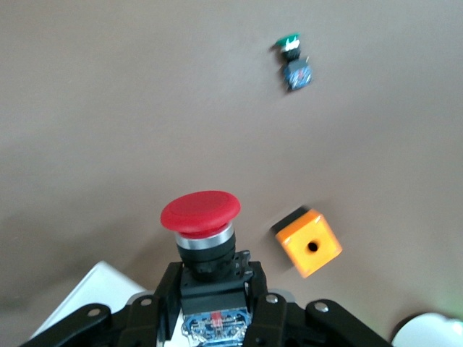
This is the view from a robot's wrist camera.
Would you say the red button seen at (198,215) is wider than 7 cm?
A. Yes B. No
B.
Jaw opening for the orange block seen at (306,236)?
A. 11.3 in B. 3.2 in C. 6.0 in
B.
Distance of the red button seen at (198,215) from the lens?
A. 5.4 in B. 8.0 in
A.
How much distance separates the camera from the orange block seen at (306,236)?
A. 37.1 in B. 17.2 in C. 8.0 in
B.
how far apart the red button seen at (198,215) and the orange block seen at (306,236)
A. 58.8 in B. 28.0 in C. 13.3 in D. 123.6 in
C.
